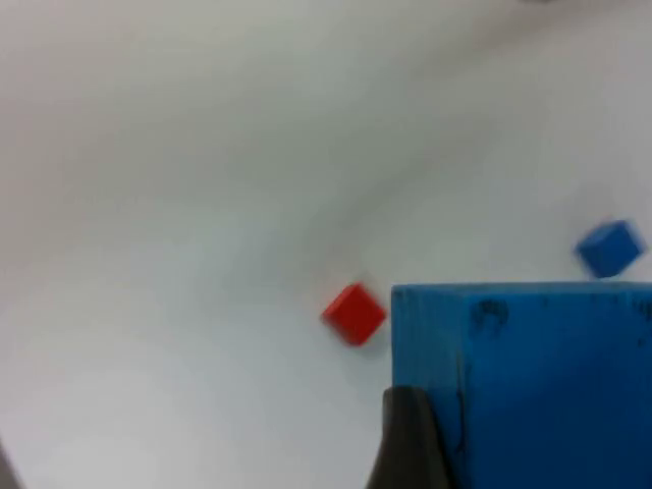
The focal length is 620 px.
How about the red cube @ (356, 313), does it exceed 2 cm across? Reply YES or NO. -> YES.
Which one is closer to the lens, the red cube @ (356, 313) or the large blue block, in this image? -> The large blue block.
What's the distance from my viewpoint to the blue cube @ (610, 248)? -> 43.8 cm.
